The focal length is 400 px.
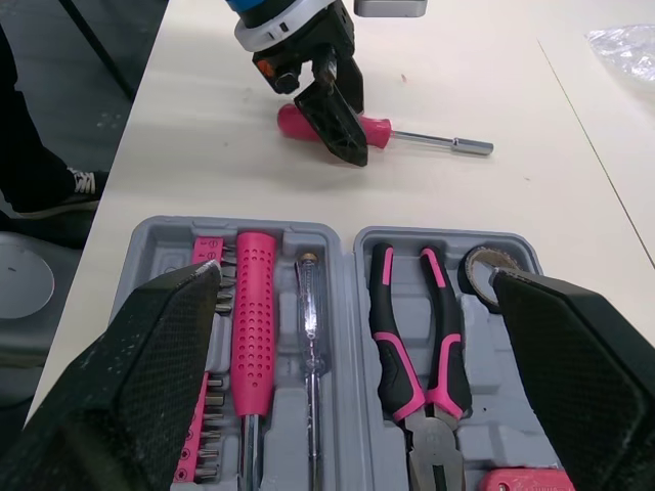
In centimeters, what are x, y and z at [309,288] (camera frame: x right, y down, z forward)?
(-1.1, 2.3, 23.2)

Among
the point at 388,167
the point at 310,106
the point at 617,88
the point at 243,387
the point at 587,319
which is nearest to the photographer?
the point at 587,319

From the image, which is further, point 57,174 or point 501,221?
point 57,174

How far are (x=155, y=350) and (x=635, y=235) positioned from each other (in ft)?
1.178

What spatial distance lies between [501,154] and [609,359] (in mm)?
303

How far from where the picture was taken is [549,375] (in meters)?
0.077

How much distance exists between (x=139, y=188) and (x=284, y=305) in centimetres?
12.9

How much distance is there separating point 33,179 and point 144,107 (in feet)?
2.643

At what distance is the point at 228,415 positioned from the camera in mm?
194

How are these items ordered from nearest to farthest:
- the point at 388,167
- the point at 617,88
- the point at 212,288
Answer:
the point at 212,288 < the point at 388,167 < the point at 617,88

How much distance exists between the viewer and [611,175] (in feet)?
1.116

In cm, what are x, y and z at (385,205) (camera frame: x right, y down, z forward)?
(4.0, -3.1, 28.3)

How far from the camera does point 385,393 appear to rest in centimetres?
20.5

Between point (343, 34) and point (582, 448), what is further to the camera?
point (343, 34)

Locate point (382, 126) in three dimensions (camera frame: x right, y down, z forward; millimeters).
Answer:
(41, -94, 307)

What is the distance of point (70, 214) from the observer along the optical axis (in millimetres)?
1038

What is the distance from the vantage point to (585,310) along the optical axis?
0.069 metres

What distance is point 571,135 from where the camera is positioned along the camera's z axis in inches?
14.16

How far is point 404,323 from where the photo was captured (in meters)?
0.229

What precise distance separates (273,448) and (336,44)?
9.20 inches

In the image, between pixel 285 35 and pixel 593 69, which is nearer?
pixel 285 35

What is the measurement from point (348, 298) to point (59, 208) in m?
1.058

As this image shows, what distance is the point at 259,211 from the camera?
0.267 meters
